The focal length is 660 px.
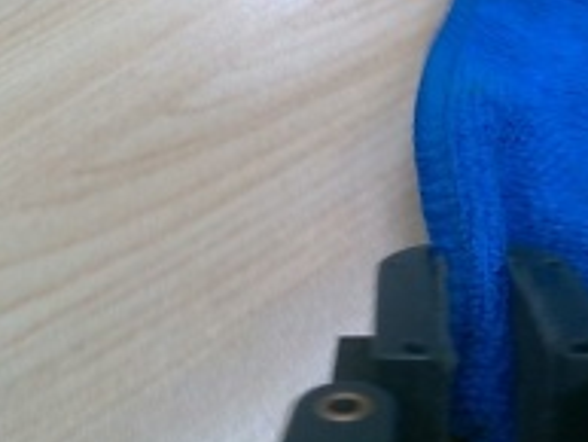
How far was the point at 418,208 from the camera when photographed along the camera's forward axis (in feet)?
0.392

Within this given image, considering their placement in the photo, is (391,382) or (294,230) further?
(294,230)

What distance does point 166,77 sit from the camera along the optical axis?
0.148 m

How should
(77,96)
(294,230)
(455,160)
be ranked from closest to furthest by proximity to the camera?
(455,160) < (294,230) < (77,96)

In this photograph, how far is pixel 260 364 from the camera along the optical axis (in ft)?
0.373

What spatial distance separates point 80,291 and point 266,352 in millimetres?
35

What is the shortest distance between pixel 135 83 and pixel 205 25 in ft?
0.069

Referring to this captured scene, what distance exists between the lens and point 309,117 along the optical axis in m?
0.139

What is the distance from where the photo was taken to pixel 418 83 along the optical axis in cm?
14.1

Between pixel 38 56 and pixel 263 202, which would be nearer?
pixel 263 202

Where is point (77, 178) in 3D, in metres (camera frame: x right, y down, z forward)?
(-0.041, -0.008, 0.136)

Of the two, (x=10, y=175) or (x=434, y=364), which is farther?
(x=10, y=175)

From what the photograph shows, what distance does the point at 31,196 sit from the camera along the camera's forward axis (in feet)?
0.444

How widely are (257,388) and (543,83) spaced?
0.250 feet

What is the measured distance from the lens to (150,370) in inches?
4.53

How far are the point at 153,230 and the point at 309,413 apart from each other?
0.068 metres

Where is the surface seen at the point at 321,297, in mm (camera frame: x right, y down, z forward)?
(5, 14, 119)

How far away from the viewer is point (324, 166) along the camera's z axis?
133mm

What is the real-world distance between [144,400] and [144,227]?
0.033 metres

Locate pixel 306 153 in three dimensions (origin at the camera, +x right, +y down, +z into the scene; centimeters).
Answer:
(0.3, -1.3, 13.4)

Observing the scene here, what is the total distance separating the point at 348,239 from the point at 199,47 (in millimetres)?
58

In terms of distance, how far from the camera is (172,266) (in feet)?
0.409

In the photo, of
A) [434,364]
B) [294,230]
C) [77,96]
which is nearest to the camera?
[434,364]
